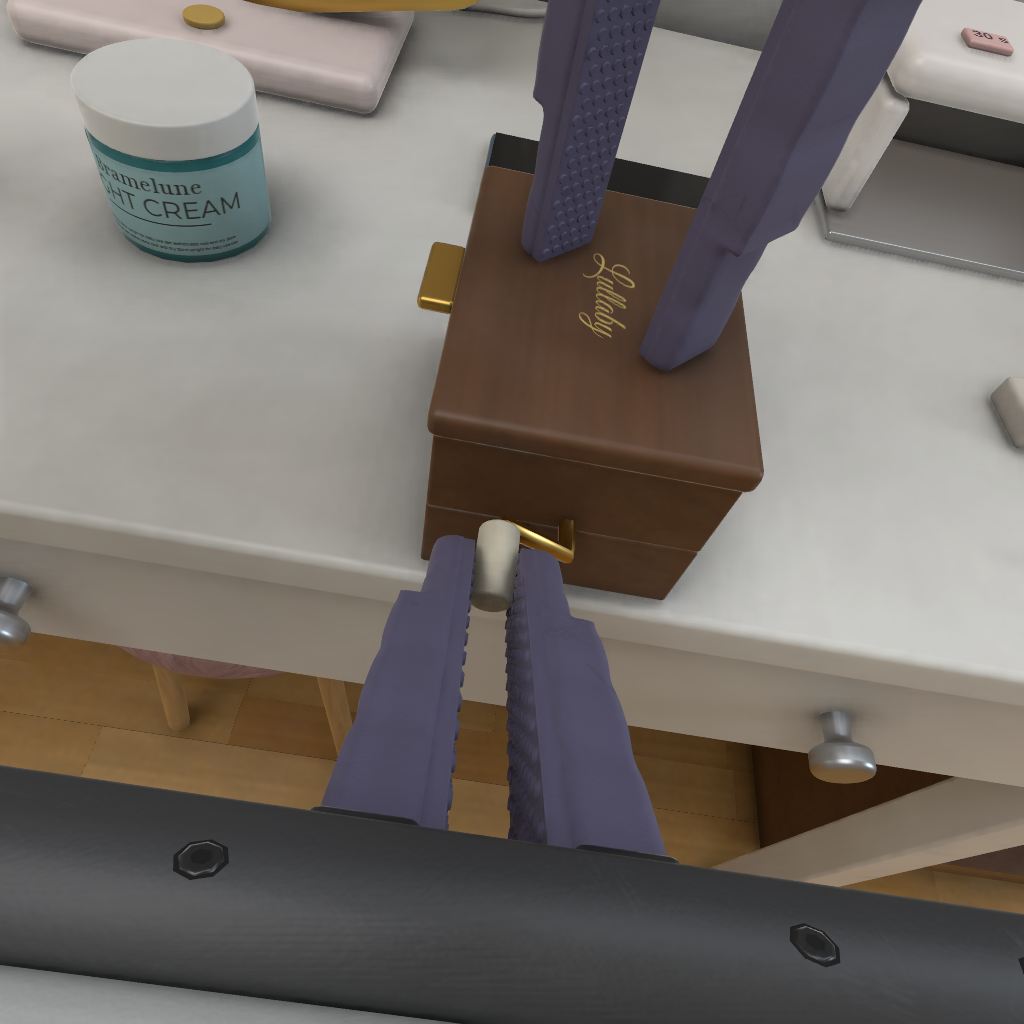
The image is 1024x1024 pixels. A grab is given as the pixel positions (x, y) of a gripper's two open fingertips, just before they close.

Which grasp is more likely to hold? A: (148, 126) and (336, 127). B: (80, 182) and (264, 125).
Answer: B

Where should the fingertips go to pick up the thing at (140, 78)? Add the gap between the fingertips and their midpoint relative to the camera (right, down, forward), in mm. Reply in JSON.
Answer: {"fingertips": [[65, 159], [288, 148]], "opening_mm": 90, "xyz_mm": [-143, -155, 310]}

